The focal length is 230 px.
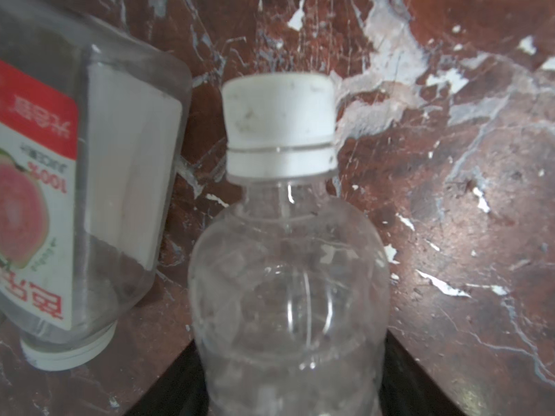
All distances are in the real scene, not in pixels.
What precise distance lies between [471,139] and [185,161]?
120 mm

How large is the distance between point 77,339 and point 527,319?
0.19m

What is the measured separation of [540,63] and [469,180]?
0.124 feet

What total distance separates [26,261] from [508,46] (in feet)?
0.60

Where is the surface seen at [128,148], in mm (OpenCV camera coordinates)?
(-50, -19, 84)

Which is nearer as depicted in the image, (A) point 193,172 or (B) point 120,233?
(B) point 120,233

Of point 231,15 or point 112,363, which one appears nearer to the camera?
point 231,15

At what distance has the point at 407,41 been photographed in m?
0.08

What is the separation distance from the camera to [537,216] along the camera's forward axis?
0.08 meters

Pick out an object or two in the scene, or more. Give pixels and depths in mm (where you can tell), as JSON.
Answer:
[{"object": "floor", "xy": [468, 216], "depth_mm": 85}, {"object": "white cap", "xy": [278, 122]}, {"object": "clear bottle", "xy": [288, 288]}]

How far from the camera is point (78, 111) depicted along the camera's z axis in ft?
0.23

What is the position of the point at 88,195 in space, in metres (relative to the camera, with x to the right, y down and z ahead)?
(-0.062, -0.004, 0.082)

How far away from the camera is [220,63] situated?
9.9 centimetres

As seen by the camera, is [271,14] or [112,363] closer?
[271,14]

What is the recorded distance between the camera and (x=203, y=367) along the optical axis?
0.08 metres

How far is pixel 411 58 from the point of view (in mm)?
78

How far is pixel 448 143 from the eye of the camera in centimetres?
8.1

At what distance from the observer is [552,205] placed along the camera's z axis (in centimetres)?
7.6
